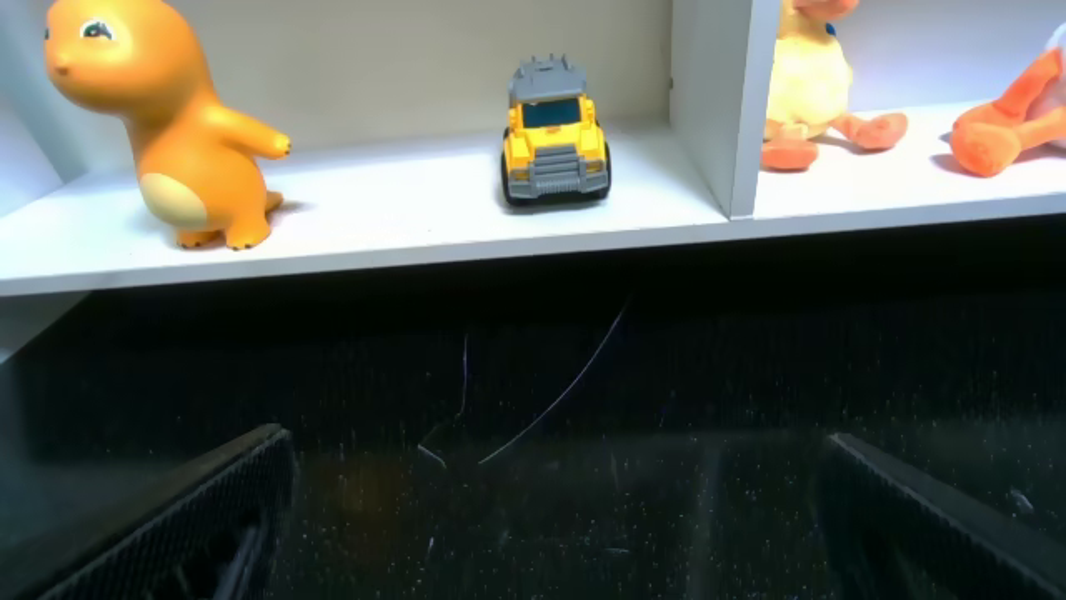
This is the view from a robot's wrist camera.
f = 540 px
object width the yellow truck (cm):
5.4
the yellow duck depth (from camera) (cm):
33.2
